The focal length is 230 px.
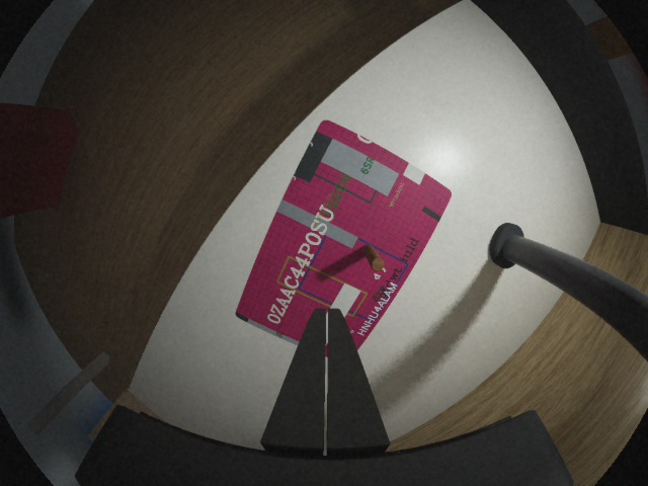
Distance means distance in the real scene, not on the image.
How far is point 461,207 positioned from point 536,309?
39.6cm

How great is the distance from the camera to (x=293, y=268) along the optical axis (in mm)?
371

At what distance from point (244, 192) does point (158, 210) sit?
3.735 ft

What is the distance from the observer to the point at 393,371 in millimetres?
422

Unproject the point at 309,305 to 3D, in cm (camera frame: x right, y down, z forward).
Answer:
(-2.6, 10.9, 38.6)

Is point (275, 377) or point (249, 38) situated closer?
point (275, 377)

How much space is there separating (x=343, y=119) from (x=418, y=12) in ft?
4.55

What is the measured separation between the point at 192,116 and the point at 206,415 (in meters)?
1.37

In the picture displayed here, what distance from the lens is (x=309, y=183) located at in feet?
1.11

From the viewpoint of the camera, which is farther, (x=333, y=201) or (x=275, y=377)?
(x=275, y=377)

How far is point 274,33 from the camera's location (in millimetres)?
842

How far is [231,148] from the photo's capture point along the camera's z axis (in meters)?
1.00

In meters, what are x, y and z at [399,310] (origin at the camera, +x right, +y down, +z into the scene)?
(0.138, 0.123, 0.386)

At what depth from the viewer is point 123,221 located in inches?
43.60

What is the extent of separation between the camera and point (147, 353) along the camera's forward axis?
44.8 centimetres

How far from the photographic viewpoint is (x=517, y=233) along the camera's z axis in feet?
1.06

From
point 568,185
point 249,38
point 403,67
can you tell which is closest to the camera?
point 403,67
